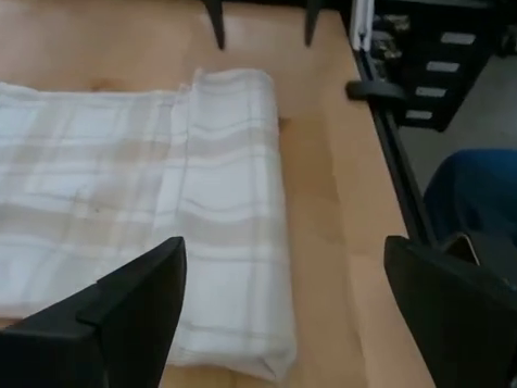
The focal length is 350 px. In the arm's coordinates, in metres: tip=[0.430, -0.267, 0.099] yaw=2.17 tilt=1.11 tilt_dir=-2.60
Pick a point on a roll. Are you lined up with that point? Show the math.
Roll: at (228, 203)
Spot straight below the gripper: (258, 339)
Error right in the image ≈ -0.018 m
Error up in the image ≈ 0.082 m
Image right, in the arm's axes = (cos(yaw), sin(yaw)) = (cos(2.17), sin(2.17)) = (-0.564, 0.826)
Image up, in the arm's axes = (-sin(yaw), cos(yaw)) = (-0.826, -0.564)
Move = error right · image right + error up · image up = -0.018 · (-0.564, 0.826) + 0.082 · (-0.826, -0.564) = (-0.058, -0.061) m
New position = tip + move = (0.430, -0.267) + (-0.058, -0.061) = (0.372, -0.328) m
Distance to move = √((-0.058)² + (-0.061)²) = 0.084 m
Lined up (within 0.02 m)? 0.084 ≥ 0.02, so no
